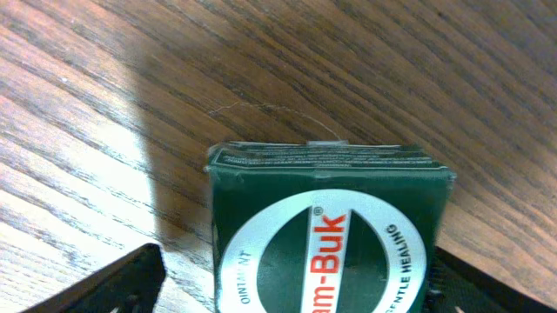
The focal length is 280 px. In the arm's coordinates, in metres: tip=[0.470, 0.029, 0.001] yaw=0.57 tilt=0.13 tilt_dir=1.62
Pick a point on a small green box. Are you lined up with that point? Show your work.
Small green box: at (327, 207)
Spot straight below the gripper: (277, 257)
Offset right in the image ≈ 0.011 m
Offset up in the image ≈ 0.028 m
Image right, in the arm's axes = (cos(yaw), sin(yaw)) = (cos(0.57), sin(0.57)) = (0.842, 0.540)
Image up, in the arm's axes = (-sin(yaw), cos(yaw)) = (-0.540, 0.842)
Move = offset right · image right + offset up · image up = 0.011 · (0.842, 0.540) + 0.028 · (-0.540, 0.842) = (-0.006, 0.030) m
Target = tip + move = (0.470, 0.029) + (-0.006, 0.030) = (0.464, 0.059) m
Distance to move = √((-0.006)² + 0.030²) = 0.031 m
Lined up (within 0.02 m)? 0.031 ≥ 0.02, so no
